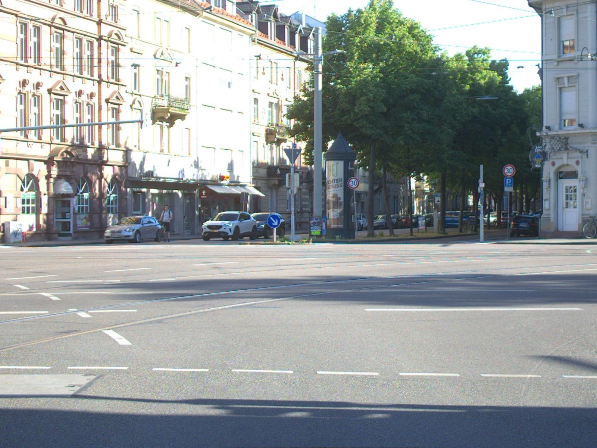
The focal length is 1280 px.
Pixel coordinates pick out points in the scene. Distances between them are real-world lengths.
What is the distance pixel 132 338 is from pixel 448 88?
57.2 m

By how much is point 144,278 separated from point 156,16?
189 feet

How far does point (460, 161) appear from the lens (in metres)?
78.7

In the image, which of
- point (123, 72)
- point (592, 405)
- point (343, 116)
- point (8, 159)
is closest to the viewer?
point (592, 405)

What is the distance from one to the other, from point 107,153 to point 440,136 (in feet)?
62.5

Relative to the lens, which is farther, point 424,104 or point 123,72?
point 123,72

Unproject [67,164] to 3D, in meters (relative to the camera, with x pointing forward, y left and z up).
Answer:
(68.14, 12.28, 3.13)

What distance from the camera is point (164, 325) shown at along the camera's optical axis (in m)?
14.7

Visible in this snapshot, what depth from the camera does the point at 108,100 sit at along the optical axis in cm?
7334

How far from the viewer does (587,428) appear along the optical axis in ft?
28.5

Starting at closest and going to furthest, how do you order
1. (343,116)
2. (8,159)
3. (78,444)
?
(78,444) → (8,159) → (343,116)

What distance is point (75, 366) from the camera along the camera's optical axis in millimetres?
11097

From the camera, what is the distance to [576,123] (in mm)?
59034

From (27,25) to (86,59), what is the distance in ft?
22.2

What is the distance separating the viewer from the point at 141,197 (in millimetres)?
77028

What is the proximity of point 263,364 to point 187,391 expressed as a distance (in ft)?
5.49

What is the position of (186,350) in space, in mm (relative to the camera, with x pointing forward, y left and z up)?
(12404, 1081, -1210)

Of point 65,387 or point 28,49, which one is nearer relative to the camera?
point 65,387

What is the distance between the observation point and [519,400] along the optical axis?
31.6 feet

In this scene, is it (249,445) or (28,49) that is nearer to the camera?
(249,445)

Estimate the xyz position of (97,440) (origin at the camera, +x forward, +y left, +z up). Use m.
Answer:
(7.86, 1.23, -1.32)

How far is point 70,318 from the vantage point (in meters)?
15.5

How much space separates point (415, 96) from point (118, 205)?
18324 mm
